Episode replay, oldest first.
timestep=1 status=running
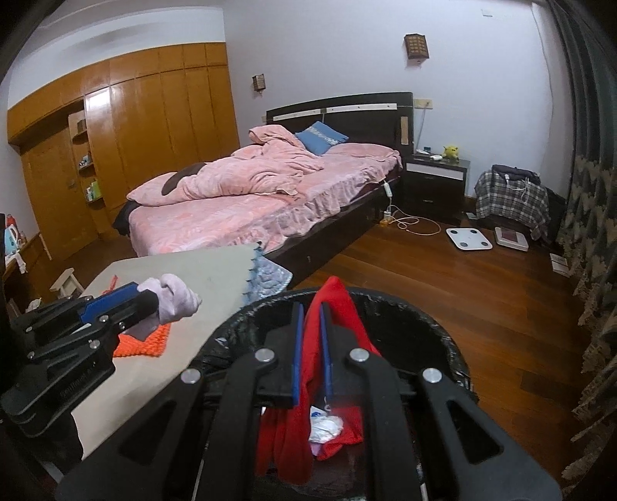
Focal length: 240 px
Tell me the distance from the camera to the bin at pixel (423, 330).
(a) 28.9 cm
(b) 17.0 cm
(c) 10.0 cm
(a)
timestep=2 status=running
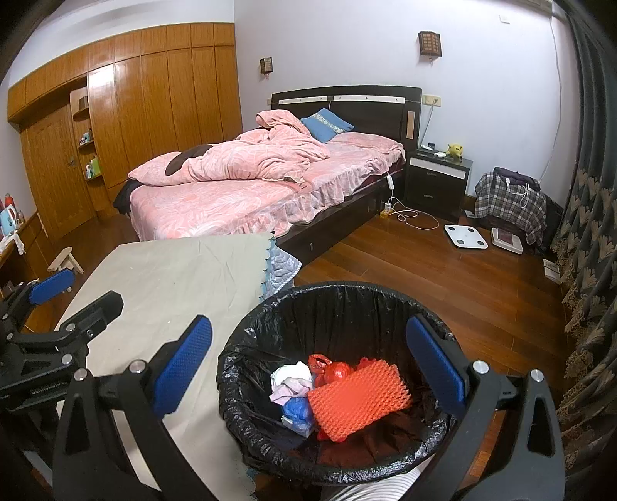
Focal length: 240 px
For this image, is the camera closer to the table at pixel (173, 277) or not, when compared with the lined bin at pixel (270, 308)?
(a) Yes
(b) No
(b)
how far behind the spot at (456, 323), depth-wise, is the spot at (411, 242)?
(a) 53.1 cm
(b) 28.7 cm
(a)
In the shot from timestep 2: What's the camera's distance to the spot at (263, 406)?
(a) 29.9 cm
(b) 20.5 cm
(a)
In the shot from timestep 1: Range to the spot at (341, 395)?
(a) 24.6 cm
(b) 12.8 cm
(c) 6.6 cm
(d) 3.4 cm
(c)
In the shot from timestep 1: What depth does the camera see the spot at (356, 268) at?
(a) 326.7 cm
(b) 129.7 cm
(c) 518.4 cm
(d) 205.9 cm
(b)
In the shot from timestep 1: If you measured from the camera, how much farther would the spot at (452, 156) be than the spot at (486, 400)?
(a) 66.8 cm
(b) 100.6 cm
(b)
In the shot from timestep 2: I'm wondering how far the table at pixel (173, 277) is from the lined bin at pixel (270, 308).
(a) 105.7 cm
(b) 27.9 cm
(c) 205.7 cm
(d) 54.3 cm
(b)
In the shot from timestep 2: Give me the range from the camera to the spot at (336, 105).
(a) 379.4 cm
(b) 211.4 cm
(b)
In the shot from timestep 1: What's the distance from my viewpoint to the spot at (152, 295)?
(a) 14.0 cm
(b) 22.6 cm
(a)
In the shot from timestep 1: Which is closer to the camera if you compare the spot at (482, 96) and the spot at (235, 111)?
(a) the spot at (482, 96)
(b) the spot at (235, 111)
(a)
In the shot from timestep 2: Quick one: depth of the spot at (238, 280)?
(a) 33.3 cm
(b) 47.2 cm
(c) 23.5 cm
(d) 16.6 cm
(b)
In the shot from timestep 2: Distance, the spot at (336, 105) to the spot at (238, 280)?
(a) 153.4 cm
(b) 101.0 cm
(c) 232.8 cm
(c)
